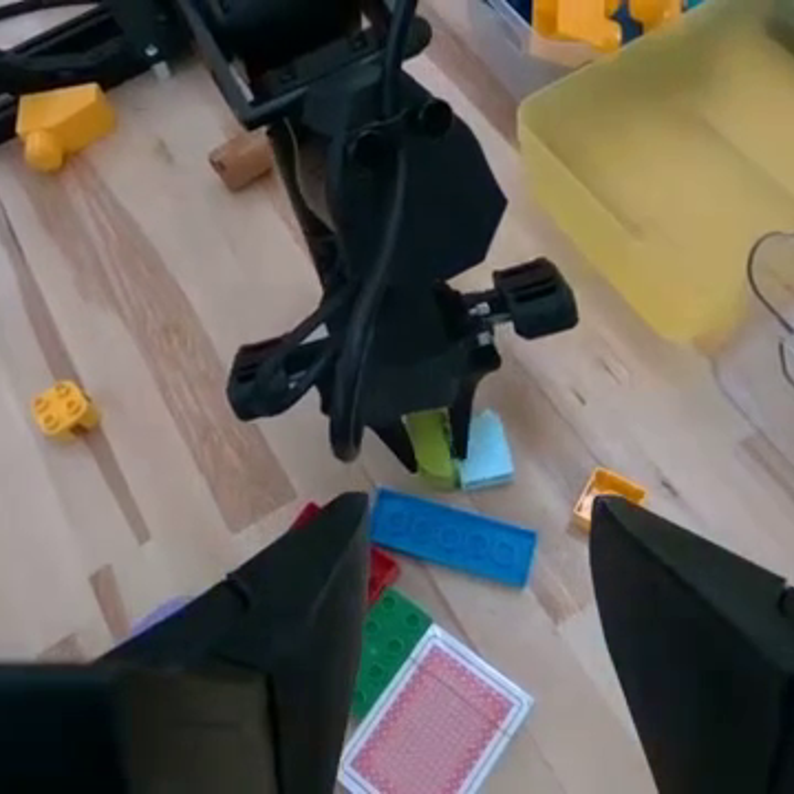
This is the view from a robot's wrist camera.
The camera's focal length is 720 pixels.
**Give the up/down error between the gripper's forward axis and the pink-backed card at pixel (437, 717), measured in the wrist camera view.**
227 mm down.

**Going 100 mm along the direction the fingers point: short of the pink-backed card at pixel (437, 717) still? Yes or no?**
Yes.

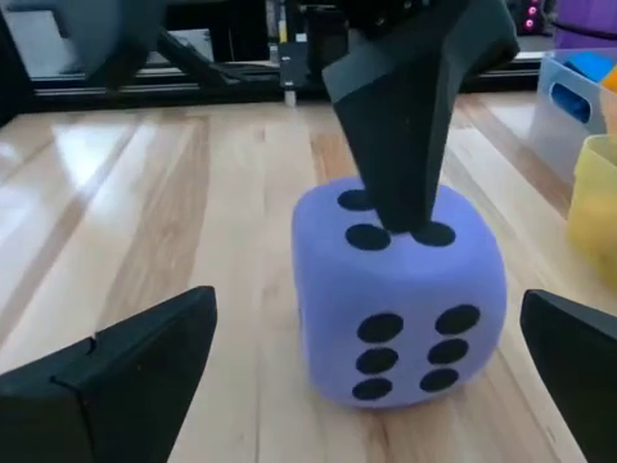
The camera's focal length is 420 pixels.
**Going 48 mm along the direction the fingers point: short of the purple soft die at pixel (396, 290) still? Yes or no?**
No.

